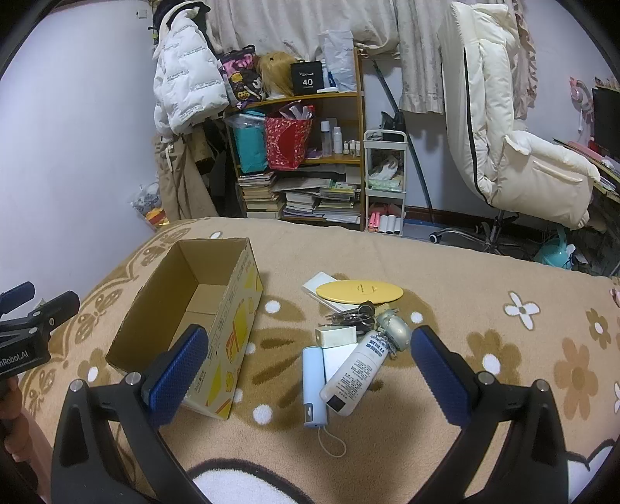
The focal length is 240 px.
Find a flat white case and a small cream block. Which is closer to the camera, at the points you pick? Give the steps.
Flat white case: pixel (312, 283), depth: about 41.5 cm
Small cream block: pixel (336, 336), depth: about 30.5 cm
Compare the depths: 30.5 < 41.5
Answer: small cream block
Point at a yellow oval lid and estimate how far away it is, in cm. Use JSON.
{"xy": [359, 292], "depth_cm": 37.9}
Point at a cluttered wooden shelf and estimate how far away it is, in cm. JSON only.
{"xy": [310, 155], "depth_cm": 110.6}
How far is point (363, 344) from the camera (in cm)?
28.7
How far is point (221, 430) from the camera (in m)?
0.233
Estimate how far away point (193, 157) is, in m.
1.123
